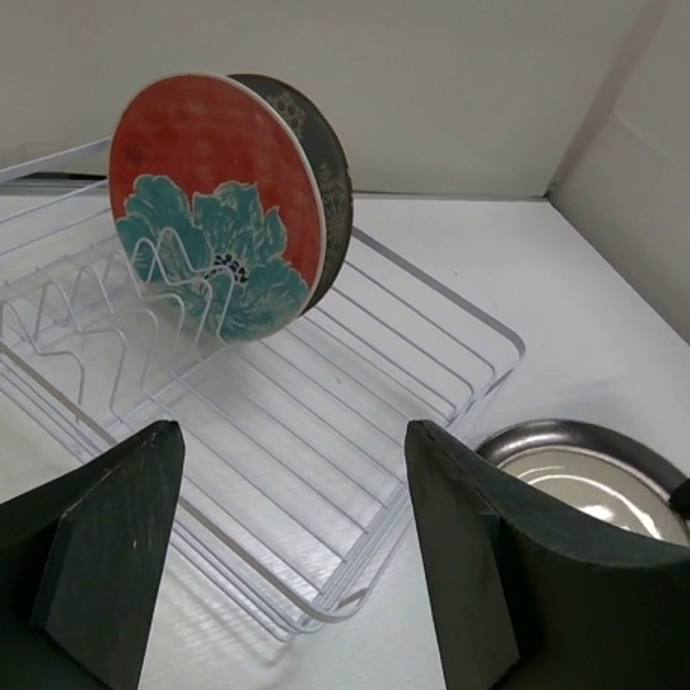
Decreasing the gripper's distance from the teal flower requires a lateral move to the left.
Best lateral move for the gripper to clear the red flowered plate near <217, 209>: right.
